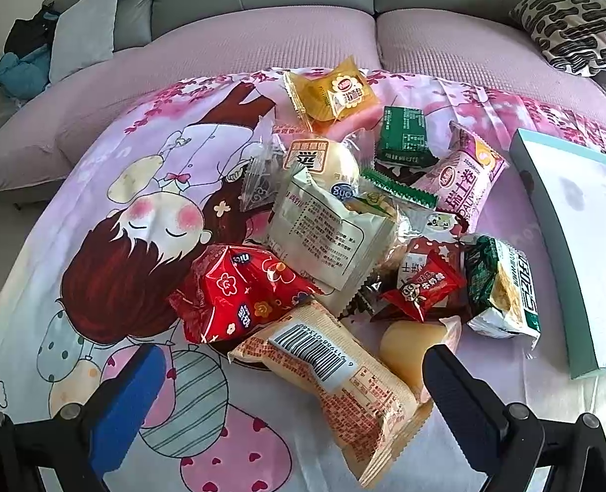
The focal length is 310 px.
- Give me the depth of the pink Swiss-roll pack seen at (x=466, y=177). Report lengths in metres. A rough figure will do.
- 0.20 m.
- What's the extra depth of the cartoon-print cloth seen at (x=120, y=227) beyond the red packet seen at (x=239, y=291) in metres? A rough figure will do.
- 0.08 m.
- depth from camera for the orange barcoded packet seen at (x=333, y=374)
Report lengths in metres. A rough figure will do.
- 0.13 m.
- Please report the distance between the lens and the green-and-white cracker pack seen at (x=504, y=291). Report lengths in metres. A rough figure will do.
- 0.14 m.
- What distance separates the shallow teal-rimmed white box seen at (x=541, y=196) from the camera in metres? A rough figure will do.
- 0.19 m.
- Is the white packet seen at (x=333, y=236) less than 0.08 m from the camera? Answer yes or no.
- No.
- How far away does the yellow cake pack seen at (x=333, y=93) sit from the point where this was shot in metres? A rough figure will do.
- 0.26 m.
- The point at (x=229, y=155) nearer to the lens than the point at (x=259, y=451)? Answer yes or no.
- No.
